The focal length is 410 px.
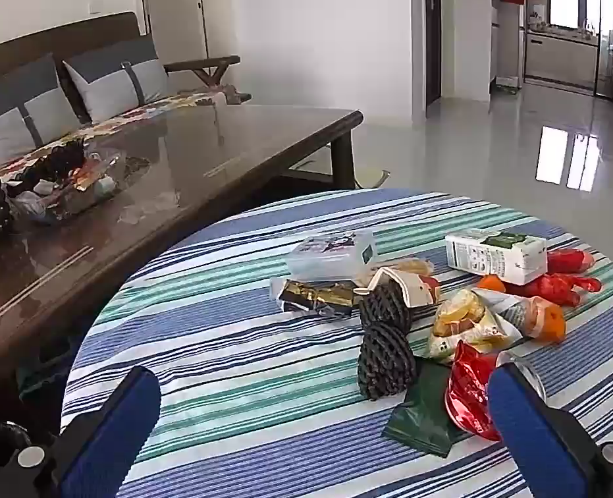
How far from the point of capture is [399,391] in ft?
0.997

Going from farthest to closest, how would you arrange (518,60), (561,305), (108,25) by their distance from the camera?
(518,60)
(108,25)
(561,305)

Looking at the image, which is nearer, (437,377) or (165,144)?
(437,377)

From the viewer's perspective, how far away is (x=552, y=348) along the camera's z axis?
328 millimetres

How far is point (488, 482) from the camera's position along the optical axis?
22.9cm

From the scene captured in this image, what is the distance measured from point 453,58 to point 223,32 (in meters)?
2.091

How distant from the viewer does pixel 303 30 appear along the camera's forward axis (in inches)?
101.26

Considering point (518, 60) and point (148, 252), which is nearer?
point (148, 252)

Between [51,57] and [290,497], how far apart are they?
2199 mm

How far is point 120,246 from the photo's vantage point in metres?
0.511

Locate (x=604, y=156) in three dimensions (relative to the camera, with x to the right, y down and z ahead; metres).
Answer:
(2.043, -0.660, 2.168)

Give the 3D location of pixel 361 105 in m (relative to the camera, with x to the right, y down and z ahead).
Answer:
(0.381, -1.012, 2.687)

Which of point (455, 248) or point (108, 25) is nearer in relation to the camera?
point (455, 248)

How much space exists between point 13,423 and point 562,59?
20.067ft

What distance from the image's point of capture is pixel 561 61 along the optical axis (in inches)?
166.13

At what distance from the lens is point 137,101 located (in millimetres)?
1904

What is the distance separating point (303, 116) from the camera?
1023 millimetres

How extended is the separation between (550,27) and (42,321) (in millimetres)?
5944

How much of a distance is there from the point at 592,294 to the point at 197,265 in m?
0.495

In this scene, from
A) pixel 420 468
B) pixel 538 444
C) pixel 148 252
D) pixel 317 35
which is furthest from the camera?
pixel 317 35

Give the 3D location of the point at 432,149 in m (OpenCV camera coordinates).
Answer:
(0.739, -0.595, 2.255)

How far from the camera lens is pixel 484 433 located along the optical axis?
24.9 centimetres

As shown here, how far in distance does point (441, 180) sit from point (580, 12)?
14.707 ft
